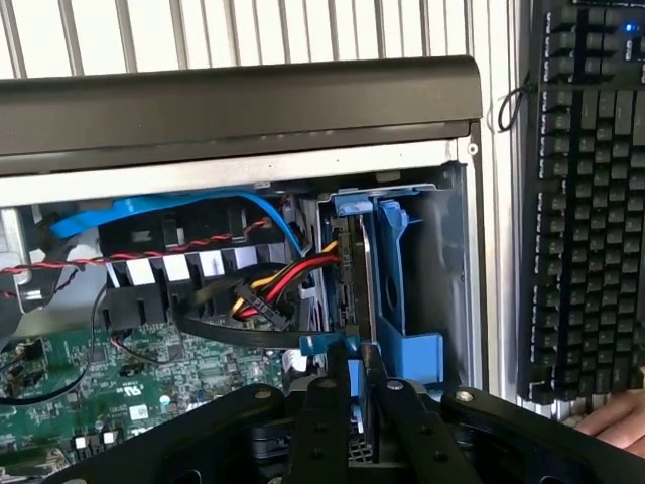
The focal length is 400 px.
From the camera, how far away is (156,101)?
0.156 m

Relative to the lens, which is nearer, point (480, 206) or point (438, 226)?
point (480, 206)

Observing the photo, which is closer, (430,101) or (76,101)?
(76,101)

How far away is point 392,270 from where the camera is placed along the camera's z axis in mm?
232

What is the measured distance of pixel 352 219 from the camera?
195 millimetres

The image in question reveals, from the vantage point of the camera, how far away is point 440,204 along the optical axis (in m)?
0.223

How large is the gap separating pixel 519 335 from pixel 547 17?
285 millimetres

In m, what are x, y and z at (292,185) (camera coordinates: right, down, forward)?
(-0.014, -0.030, 0.194)

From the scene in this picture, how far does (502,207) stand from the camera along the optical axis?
14.74 inches

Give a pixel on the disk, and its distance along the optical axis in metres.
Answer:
(353,303), 0.201 metres

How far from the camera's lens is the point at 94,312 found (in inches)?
11.45

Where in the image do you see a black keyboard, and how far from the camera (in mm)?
[585,202], 349 mm

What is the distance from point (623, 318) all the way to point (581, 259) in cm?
8.3

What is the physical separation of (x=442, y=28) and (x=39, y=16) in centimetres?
32.3

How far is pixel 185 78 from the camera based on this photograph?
159 mm

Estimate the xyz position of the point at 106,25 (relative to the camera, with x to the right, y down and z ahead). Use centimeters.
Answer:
(-16.7, -17.1, 30.4)

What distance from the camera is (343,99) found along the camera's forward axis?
16.6 centimetres

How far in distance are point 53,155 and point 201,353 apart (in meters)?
0.213

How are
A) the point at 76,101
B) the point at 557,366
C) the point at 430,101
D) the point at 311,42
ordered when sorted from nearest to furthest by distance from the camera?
the point at 76,101 → the point at 430,101 → the point at 311,42 → the point at 557,366
